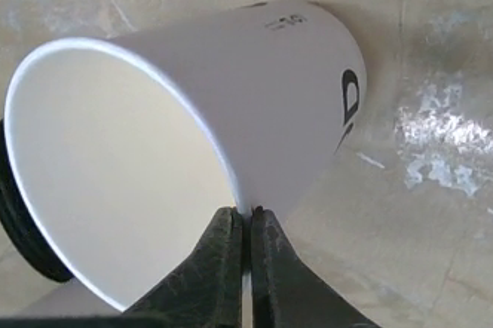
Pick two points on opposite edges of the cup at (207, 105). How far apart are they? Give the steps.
Real span ~ 13.2 cm
Edge pixels: (29, 209), (343, 26)
Span in the image = sqrt((343 - 29)**2 + (209 - 26)**2) = 363 px
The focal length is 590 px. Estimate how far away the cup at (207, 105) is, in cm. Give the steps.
Depth = focal length * real span / span in the image = 590 * 13.2 / 363 = 21.5 cm
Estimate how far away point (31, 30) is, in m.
0.30
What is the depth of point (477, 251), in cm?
24.8
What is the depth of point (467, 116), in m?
0.23
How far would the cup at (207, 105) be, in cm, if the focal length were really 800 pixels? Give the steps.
Depth = focal length * real span / span in the image = 800 * 13.2 / 363 = 29.1 cm
